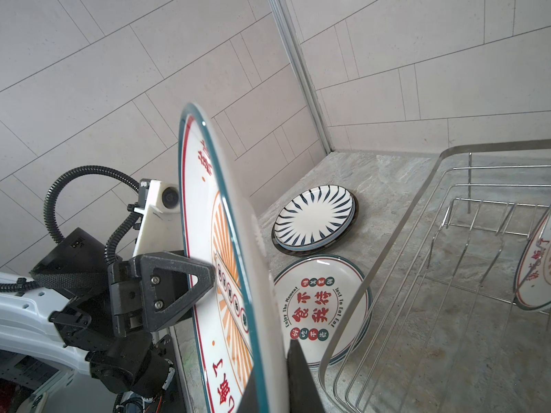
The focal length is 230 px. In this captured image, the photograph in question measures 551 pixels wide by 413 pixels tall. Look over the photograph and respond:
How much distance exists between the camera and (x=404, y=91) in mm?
578

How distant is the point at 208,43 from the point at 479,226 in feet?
2.411

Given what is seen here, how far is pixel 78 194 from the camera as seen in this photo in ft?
1.873

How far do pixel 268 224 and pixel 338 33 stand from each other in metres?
0.508

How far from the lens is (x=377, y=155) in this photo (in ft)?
2.272

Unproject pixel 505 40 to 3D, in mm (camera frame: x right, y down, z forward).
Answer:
(380, -256, 406)

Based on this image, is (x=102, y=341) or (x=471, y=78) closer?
(x=102, y=341)

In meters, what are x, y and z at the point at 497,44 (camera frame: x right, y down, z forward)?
(0.376, -0.255, 0.415)

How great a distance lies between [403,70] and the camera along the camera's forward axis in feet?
1.815

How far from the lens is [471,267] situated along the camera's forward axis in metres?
0.339

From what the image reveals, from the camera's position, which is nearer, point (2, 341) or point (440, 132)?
point (2, 341)

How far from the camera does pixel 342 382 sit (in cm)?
30.2

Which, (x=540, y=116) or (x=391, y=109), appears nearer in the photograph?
(x=540, y=116)

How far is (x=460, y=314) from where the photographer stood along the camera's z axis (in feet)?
0.986

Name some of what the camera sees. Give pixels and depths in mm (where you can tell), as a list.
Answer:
- black radial-striped plate [313, 218]: 563 mm
- wire dish rack [420, 200]

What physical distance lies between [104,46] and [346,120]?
2.190 feet

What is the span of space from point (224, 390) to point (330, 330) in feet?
0.769

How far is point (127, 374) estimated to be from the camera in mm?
360
